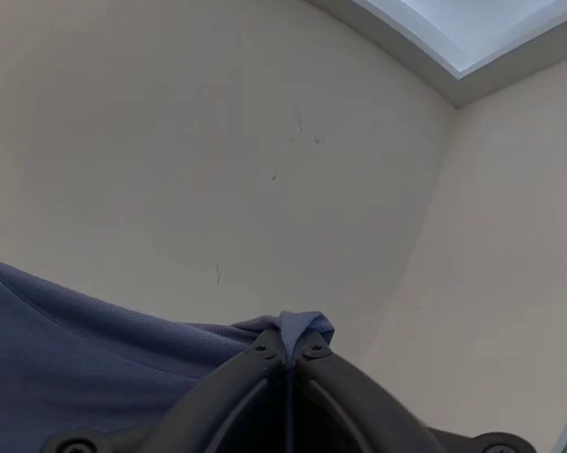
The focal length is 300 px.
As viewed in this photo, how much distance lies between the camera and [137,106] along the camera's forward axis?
3.151 feet

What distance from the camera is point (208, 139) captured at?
102.7 centimetres

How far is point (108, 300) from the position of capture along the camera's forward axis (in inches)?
36.31

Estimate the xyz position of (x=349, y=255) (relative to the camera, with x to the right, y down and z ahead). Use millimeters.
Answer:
(252, 113, 1148)

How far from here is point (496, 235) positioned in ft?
2.751

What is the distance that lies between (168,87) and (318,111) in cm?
58.8

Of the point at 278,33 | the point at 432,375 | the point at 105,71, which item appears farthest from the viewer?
the point at 278,33

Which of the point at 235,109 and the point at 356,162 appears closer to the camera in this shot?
the point at 235,109

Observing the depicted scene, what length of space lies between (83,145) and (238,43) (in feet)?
2.339

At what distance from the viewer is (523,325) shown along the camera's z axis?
24.09 inches

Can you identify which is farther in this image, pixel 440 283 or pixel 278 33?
pixel 278 33

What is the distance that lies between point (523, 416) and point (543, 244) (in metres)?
0.468

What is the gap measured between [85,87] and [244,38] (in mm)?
655

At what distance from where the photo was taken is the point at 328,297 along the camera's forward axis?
112.2cm

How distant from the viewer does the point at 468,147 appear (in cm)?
115.1

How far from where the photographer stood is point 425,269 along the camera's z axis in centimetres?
109.9

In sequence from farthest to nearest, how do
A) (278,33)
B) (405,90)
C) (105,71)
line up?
(405,90), (278,33), (105,71)

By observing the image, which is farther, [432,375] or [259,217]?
[259,217]

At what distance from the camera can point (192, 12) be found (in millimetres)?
1008

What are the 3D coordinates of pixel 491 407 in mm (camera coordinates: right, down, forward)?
(525, 480, 577)

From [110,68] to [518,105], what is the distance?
1622 millimetres

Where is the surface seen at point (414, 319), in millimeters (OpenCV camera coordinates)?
(478, 350, 1022)

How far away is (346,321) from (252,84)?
38.71 inches
